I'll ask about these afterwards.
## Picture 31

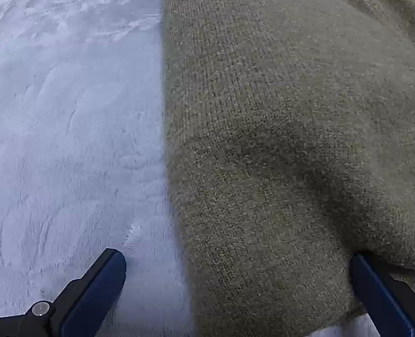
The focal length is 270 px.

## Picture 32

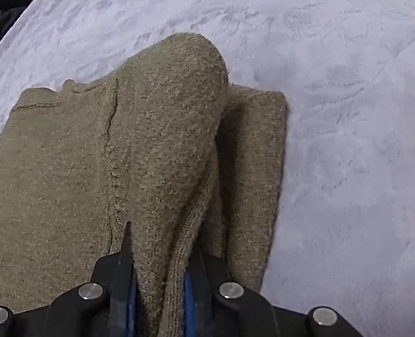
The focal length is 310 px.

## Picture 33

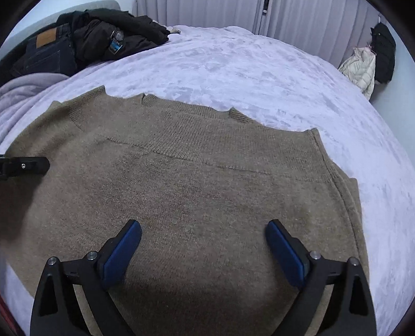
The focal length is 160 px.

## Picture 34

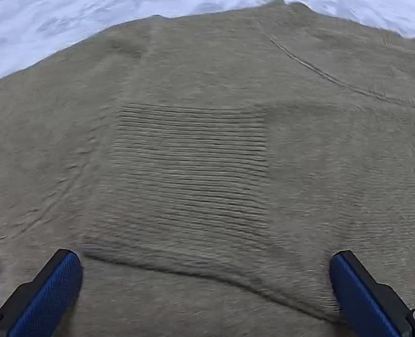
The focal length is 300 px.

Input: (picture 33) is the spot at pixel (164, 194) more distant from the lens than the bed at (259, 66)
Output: Nope
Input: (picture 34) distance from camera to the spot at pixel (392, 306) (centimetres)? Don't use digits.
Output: Seven centimetres
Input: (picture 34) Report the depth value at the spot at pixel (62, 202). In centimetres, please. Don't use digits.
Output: Thirteen centimetres
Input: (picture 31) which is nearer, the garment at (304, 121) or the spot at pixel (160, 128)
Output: The garment at (304, 121)
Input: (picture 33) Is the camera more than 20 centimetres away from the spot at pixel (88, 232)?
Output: Nope
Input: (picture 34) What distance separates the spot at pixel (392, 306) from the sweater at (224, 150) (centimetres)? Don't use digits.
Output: Ten centimetres
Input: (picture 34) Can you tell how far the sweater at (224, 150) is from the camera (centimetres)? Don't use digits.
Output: Fifteen centimetres
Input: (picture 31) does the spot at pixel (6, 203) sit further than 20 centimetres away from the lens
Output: Nope
